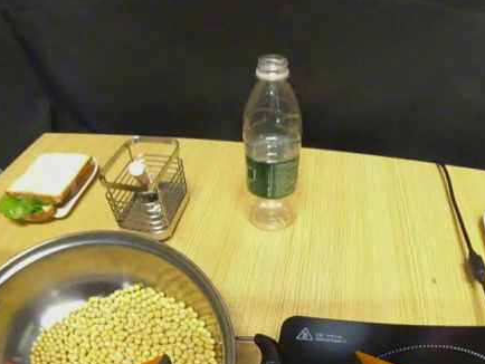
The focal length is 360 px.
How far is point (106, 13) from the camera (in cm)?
52.6
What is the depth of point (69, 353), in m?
0.268
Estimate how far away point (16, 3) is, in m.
0.502
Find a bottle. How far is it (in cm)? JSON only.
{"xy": [274, 113], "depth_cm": 33.9}
